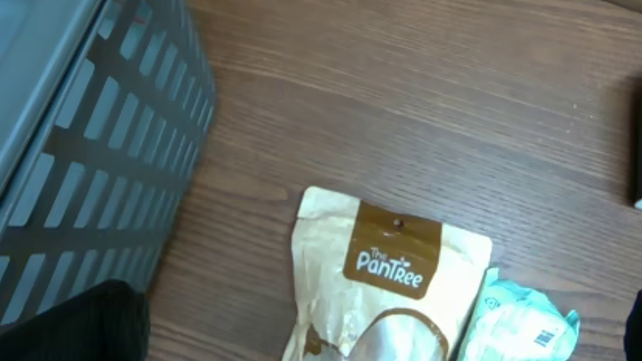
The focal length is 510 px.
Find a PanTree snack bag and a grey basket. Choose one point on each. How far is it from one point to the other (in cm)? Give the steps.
PanTree snack bag: pixel (390, 265), depth ≈ 36.8 cm
Grey basket: pixel (51, 90), depth ≈ 14.9 cm
Difference across the image ≈ 15.1 cm
Depth difference = 36.8 − 14.9 = 21.9 cm
Distance = √(difference across the image² + depth difference²) = √(15.1² + 21.9²) = 26.6 cm
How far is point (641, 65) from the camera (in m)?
0.449
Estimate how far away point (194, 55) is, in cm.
31.1
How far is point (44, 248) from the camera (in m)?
0.200
